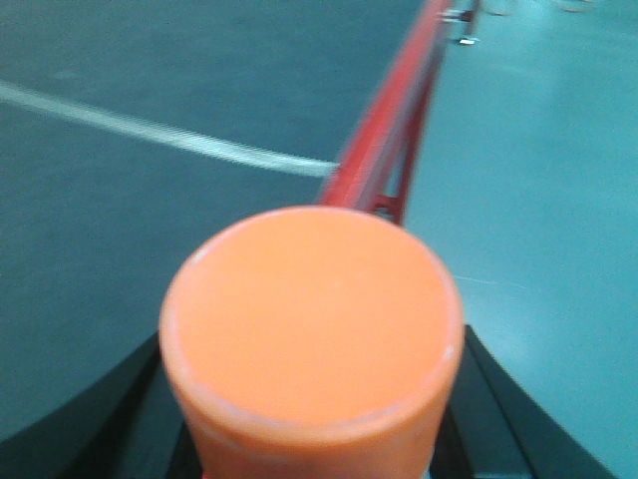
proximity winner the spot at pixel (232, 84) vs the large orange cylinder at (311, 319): The large orange cylinder at (311, 319).
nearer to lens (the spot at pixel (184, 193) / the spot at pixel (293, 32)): The spot at pixel (184, 193).
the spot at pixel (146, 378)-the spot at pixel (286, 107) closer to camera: The spot at pixel (146, 378).
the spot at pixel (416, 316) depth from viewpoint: 0.082 m.
